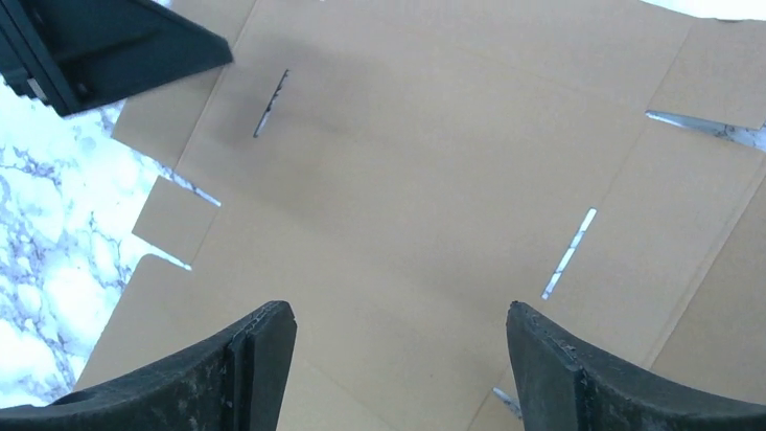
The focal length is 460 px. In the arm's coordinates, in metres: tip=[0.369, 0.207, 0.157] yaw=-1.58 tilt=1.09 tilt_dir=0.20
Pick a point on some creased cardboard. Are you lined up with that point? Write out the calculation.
Creased cardboard: at (459, 128)
Spot straight below the gripper: (490, 322)
Offset right in the picture ≈ -0.015 m
Offset up in the picture ≈ 0.127 m
Picture right, in the arm's axes = (cos(yaw), sin(yaw)) = (cos(-1.58), sin(-1.58)) = (-0.009, -1.000)
Picture up, in the arm's axes = (-sin(yaw), cos(yaw)) = (1.000, -0.009)
Move = offset right * picture right + offset up * picture up = -0.015 * (-0.009, -1.000) + 0.127 * (1.000, -0.009) = (0.127, 0.014) m
Target = tip + move = (0.369, 0.207) + (0.127, 0.014) = (0.496, 0.221) m
Length of the move = sqrt(0.127^2 + 0.014^2) = 0.128 m
Lined up (within 0.02 m)? 0.128 >= 0.02, so no
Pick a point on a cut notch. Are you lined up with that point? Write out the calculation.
Cut notch: at (592, 211)
Spot straight below the gripper: (490, 322)
Offset right in the picture ≈ 0.062 m
Offset up in the picture ≈ 0.063 m
Picture right, in the arm's axes = (cos(yaw), sin(yaw)) = (cos(-1.58), sin(-1.58)) = (-0.009, -1.000)
Picture up, in the arm's axes = (-sin(yaw), cos(yaw)) = (1.000, -0.009)
Move = offset right * picture right + offset up * picture up = 0.062 * (-0.009, -1.000) + 0.063 * (1.000, -0.009) = (0.062, -0.063) m
Target = tip + move = (0.369, 0.207) + (0.062, -0.063) = (0.431, 0.144) m
Length of the move = sqrt(0.062^2 + (-0.063)^2) = 0.088 m
Lined up (within 0.02 m)? 0.088 >= 0.02, so no
